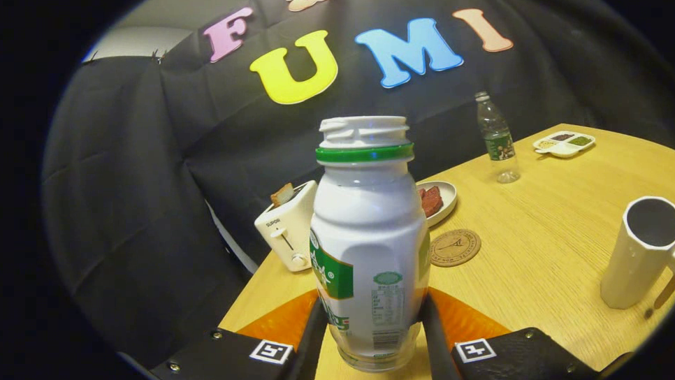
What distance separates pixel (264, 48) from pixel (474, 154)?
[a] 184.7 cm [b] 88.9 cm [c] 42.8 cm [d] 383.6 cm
b
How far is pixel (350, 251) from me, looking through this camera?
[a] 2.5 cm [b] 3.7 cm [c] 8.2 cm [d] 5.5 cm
c
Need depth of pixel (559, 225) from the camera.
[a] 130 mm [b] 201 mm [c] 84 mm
b
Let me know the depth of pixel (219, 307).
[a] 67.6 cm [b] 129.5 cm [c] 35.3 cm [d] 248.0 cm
a
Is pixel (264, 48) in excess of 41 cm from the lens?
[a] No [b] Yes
b
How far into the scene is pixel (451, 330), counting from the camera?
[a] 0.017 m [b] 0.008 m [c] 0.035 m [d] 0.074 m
d
